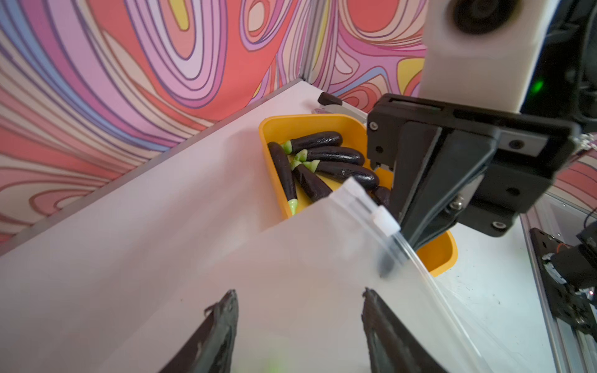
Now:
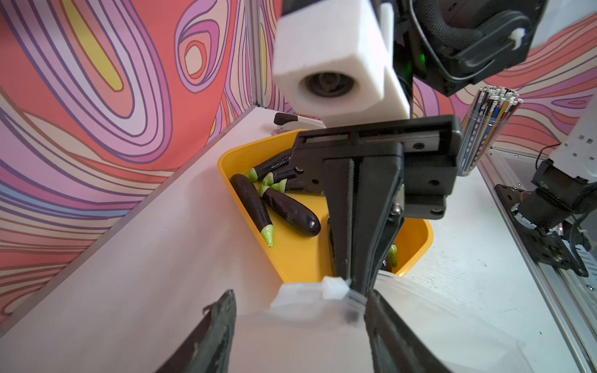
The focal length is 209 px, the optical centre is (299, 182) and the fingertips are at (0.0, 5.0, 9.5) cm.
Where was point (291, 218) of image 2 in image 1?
[317, 199]
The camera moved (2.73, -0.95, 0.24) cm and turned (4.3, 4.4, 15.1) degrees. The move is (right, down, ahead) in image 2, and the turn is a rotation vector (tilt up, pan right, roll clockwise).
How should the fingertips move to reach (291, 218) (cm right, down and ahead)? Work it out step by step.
In image 1: (317, 199)
Lens distortion: small
Without the rotation = (317, 199) rotated by (-4.3, -4.4, -15.1) degrees = (307, 211)
Disparity in x = 307 - 291 = 16 px
Pixels from centre = 307 - 299 = 8 px
Depth = (focal length * move right - pixels from centre * move ahead) / disparity = (209 * 2.73 - 8 * 0.24) / 16 = (570.57 - 1.92) / 16 = 568.65 / 16 = 35.5 cm
Right of the camera: about -1.3 cm
Down from the camera: about 5.7 cm
Offset = (right, down, depth) - fingertips = (-1.3, 5.7, 35.5) - (0.0, 5.0, 9.5) = (-1.3, 0.7, 26.0) cm
Between the fingers? no
